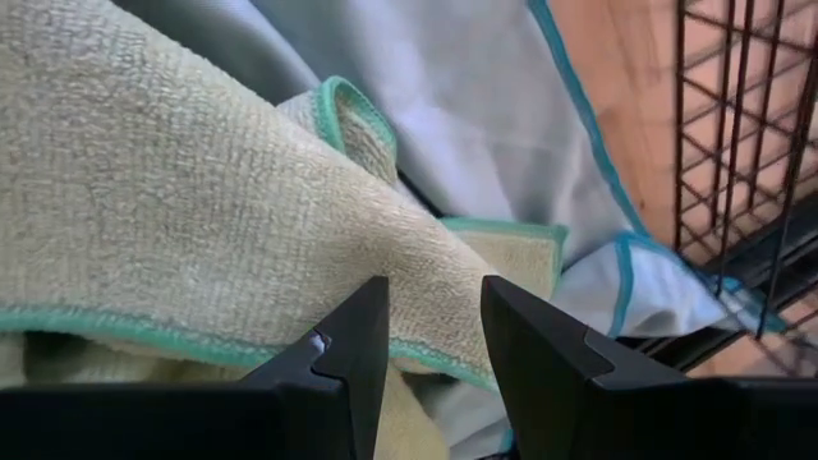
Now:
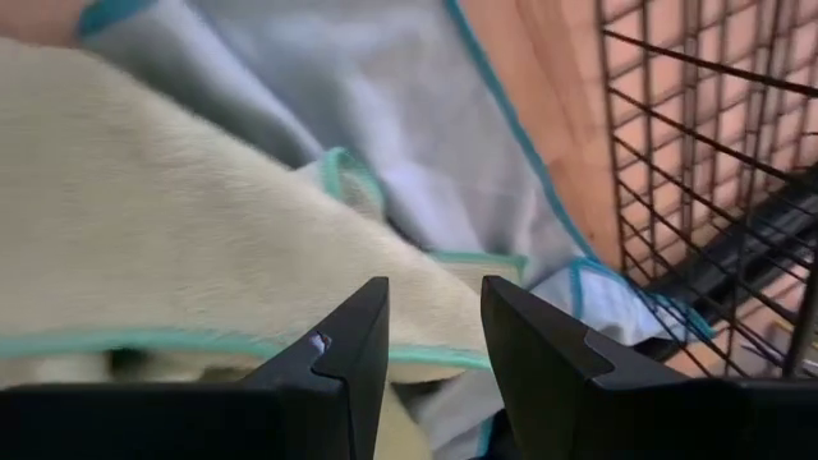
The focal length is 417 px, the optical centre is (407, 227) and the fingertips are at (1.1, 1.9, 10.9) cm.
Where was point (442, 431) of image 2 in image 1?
[461, 426]
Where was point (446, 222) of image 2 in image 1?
[471, 182]
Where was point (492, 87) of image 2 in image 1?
[535, 8]
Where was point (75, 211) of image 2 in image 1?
out of view
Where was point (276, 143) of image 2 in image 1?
[258, 69]
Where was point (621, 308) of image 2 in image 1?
[675, 291]
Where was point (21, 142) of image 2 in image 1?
out of view
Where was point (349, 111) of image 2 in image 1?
[355, 32]
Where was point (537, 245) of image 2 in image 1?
[580, 214]
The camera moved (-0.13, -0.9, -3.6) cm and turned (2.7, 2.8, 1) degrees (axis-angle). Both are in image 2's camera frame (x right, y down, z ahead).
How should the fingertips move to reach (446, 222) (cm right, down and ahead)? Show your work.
In image 1: (471, 182)
Lens distortion: small
Corrected for the turn = (471, 182) rotated by (-2.7, -2.8, -1) degrees = (449, 201)
Parallax in y = 201 − 222 = -21 px
Pixels from centre = 201 − 227 = -26 px
Depth = (focal length × move down − pixels from centre × move ahead) ÷ parallax = (417 × (-0.9) − (-26) × (-3.6)) ÷ (-21) = (-375.3 − 93.6) ÷ (-21) = -468.9 ÷ (-21) = 22.3 cm
Right of the camera = (x − centre x) × depth ÷ focal length = (446 − 407) × 22.3 ÷ 417 = 2.1 cm
Down from the camera = (y − centre y) × depth ÷ focal length = (222 − 227) × 22.3 ÷ 417 = -0.3 cm
From the fingertips = (right, down, depth) − fingertips = (2.1, -0.3, 22.3) − (1.1, 1.9, 10.9) = (1.0, -2.2, 11.4) cm
If I closed now, would that point be between the fingertips? no
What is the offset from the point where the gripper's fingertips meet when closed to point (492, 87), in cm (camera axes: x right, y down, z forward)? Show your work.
In image 1: (535, 8)
Lens distortion: small
Corrected for the turn = (535, 8) rotated by (-2.7, -2.8, -1) degrees = (507, 33)
Parallax in y = 33 − 87 = -54 px
Pixels from centre = 33 − 227 = -194 px
Depth = (focal length × move down − pixels from centre × move ahead) ÷ parallax = (417 × (-0.9) − (-194) × (-3.6)) ÷ (-54) = (-375.3 − 698.4) ÷ (-54) = -1073.7 ÷ (-54) = 19.9 cm
Right of the camera = (x − centre x) × depth ÷ focal length = (492 − 407) × 19.9 ÷ 417 = 4.1 cm
Down from the camera = (y − centre y) × depth ÷ focal length = (87 − 227) × 19.9 ÷ 417 = -6.7 cm
From the fingertips = (right, down, depth) − fingertips = (4.1, -6.7, 19.9) − (1.1, 1.9, 10.9) = (3.0, -8.6, 9.0) cm
If I closed now, would that point be between the fingertips? no
